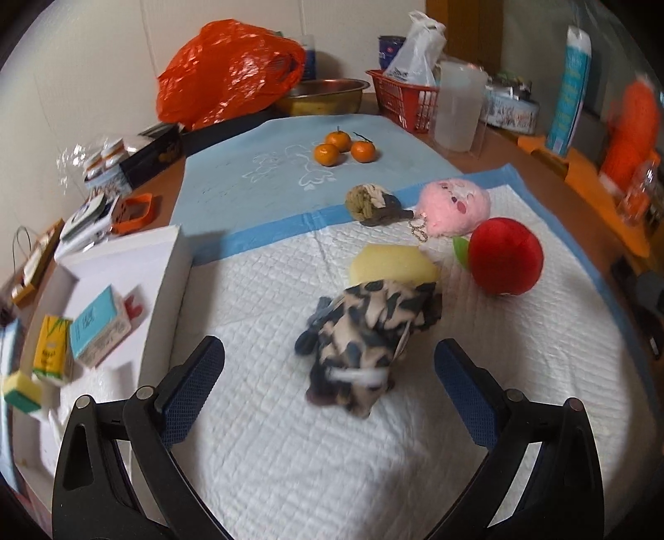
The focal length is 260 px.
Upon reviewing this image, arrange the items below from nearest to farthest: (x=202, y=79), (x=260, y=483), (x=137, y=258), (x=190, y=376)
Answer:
1. (x=190, y=376)
2. (x=260, y=483)
3. (x=137, y=258)
4. (x=202, y=79)

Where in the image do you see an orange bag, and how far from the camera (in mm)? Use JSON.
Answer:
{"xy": [228, 70], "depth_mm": 321}

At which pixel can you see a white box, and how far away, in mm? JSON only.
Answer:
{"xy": [140, 298], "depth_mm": 205}

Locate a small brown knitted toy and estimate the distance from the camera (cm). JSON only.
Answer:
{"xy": [372, 201], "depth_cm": 23.8}

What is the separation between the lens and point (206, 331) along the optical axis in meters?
0.184

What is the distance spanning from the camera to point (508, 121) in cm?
41.5

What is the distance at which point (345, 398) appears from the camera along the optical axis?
0.113m

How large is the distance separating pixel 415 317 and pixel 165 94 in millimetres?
497

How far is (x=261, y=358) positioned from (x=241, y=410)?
0.133 ft

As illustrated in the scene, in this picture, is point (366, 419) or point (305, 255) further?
point (305, 255)

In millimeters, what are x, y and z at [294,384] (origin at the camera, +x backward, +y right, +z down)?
(-156, -22, 75)

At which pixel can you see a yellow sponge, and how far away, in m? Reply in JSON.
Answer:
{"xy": [394, 264], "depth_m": 0.171}

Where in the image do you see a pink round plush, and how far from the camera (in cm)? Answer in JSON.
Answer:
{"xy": [454, 202], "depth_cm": 20.3}

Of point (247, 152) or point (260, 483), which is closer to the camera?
point (260, 483)

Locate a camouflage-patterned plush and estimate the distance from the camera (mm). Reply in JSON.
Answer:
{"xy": [364, 337], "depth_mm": 111}

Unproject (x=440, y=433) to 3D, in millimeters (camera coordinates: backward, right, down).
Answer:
(-126, 70, 102)

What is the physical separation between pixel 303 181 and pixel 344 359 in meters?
0.250

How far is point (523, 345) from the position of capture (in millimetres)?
153

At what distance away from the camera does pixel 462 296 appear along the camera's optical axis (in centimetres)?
18.7

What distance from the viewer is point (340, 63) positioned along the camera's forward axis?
0.537m

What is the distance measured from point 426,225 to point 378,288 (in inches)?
5.28

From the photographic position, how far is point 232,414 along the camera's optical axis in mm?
143

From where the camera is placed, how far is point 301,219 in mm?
258
